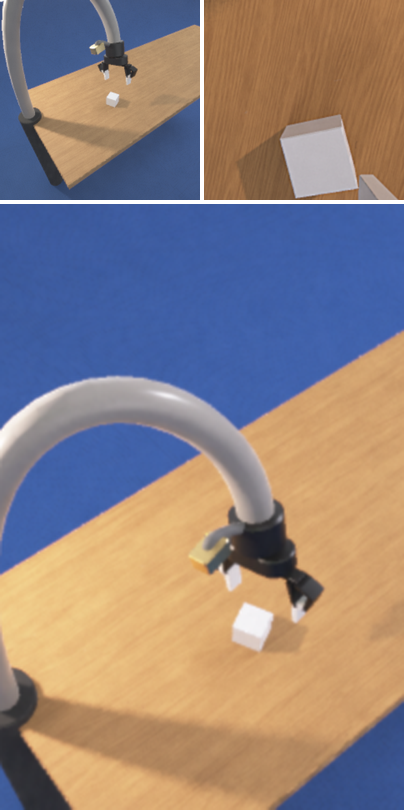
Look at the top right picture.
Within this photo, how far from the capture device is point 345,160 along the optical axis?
0.250 metres

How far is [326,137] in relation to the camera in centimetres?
24.8

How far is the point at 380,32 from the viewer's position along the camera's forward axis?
27.7cm

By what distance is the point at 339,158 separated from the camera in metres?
0.250

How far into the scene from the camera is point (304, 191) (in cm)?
25.5
